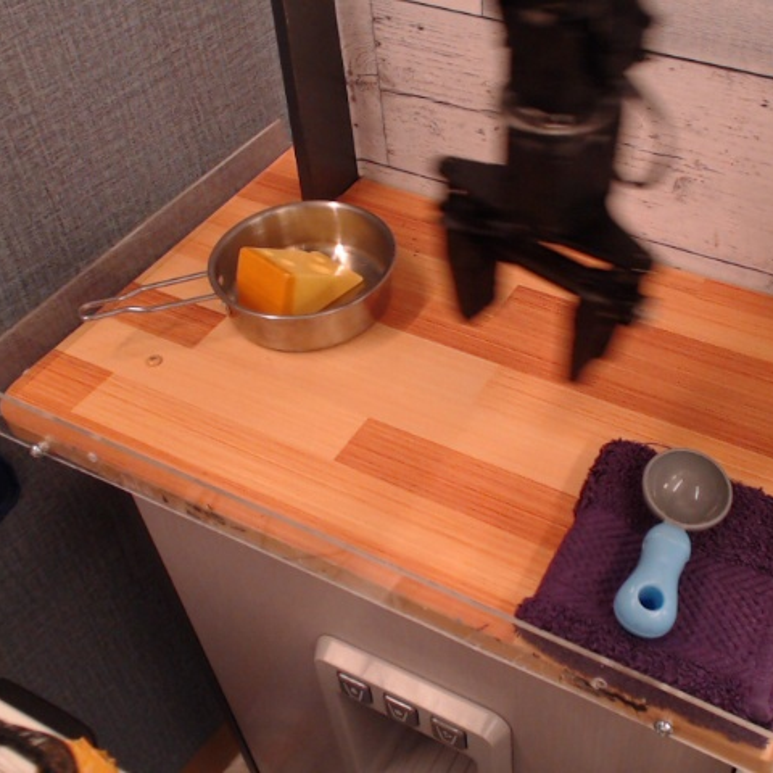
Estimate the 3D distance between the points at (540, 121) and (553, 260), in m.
0.064
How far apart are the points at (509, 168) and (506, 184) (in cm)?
0.8
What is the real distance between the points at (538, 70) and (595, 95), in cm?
2.3
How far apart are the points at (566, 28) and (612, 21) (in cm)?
1.6
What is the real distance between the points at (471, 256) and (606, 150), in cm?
7.5
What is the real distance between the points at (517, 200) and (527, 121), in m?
0.039
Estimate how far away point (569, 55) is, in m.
0.323
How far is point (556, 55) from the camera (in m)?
0.326
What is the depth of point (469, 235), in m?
0.401
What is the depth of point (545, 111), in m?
0.342
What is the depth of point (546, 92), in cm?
33.7
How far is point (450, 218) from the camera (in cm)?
40.2
